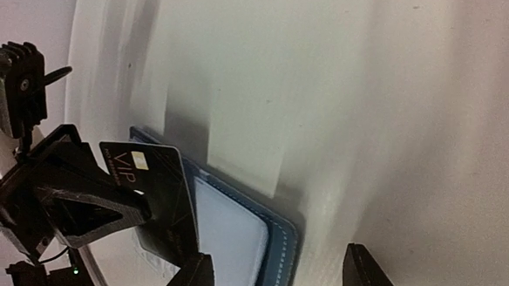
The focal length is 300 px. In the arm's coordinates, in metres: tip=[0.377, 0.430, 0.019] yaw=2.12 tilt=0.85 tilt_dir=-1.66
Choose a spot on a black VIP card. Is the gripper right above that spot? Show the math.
Black VIP card: at (150, 196)
Where the gripper would land: (308, 246)
Gap right in the image ~ -0.095 m
Gap up in the image ~ 0.006 m
Image right, in the arm's axes = (cos(yaw), sin(yaw)) = (cos(2.12), sin(2.12)) = (-0.522, 0.853)
Image up, in the arm's axes = (-sin(yaw), cos(yaw)) = (-0.853, -0.522)
Move = gap right * image right + gap up * image up = -0.095 * (-0.522, 0.853) + 0.006 * (-0.853, -0.522) = (0.044, -0.084) m
New position = tip + move = (0.377, 0.430) + (0.044, -0.084) = (0.421, 0.346) m
Length of the move = sqrt(0.044**2 + (-0.084)**2) = 0.095 m
Lined up (within 0.02 m)? 0.095 >= 0.02, so no
